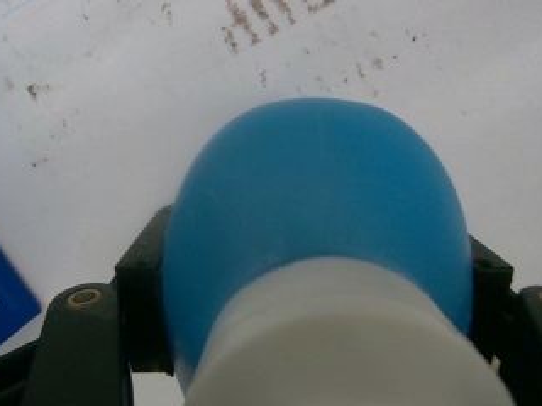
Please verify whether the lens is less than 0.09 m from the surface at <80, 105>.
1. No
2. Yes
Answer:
1.
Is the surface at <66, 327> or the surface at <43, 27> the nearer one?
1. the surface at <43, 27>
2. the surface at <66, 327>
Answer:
2.
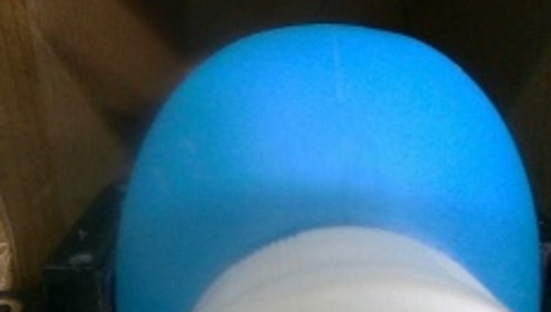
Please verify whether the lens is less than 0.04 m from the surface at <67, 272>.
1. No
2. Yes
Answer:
1.
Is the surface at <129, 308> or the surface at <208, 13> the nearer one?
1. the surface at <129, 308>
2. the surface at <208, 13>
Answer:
1.
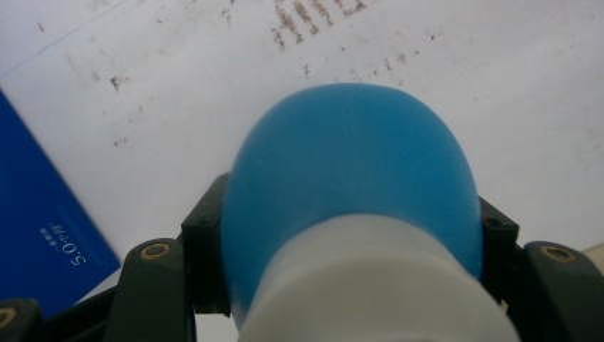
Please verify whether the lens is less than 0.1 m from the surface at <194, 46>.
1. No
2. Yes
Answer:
1.
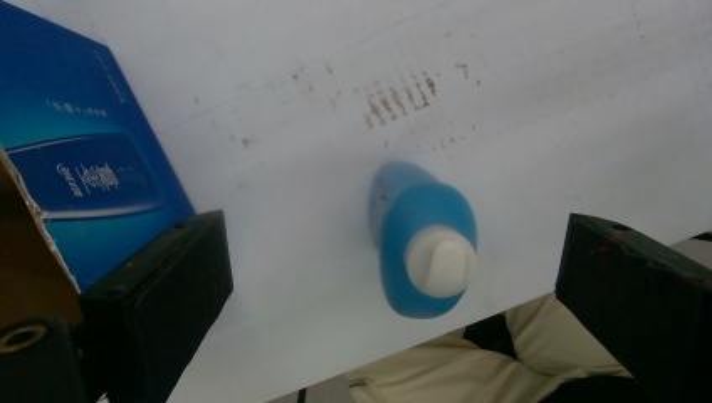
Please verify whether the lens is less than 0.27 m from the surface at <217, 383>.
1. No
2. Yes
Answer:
1.
